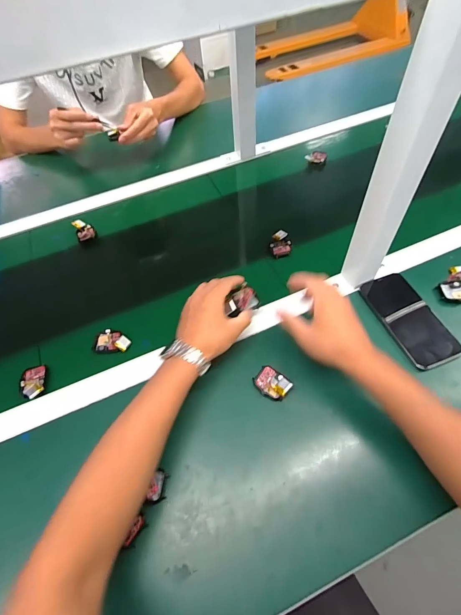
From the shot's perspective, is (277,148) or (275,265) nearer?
(275,265)

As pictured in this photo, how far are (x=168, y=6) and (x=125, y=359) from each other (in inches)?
16.40

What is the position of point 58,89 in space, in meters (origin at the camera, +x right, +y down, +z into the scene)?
(-0.452, -0.572, 0.844)

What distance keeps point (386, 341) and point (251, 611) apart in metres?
0.362

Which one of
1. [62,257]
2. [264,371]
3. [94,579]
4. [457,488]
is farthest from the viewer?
[62,257]

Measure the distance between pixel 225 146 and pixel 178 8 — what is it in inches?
30.45

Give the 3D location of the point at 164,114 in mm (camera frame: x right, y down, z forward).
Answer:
(-164, -482, 804)

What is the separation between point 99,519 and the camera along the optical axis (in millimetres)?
299

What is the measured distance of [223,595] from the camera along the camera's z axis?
33.3cm

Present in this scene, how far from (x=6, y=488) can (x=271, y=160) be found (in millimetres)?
784

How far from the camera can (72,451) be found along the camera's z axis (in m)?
0.440

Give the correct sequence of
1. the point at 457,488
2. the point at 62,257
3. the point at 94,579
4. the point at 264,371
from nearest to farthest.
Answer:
the point at 94,579 < the point at 457,488 < the point at 264,371 < the point at 62,257

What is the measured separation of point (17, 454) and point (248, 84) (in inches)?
29.43

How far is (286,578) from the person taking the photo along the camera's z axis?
13.24 inches

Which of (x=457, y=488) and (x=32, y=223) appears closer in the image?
(x=457, y=488)

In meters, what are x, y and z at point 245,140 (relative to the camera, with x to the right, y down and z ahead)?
(0.034, -0.376, 0.724)

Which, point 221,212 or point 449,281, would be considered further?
point 221,212

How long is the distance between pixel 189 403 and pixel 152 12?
39.1cm

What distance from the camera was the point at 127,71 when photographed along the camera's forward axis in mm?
878

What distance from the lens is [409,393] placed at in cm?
33.9

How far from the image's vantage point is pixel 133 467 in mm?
338

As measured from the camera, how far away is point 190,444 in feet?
1.344

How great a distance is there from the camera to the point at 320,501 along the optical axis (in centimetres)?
37.1
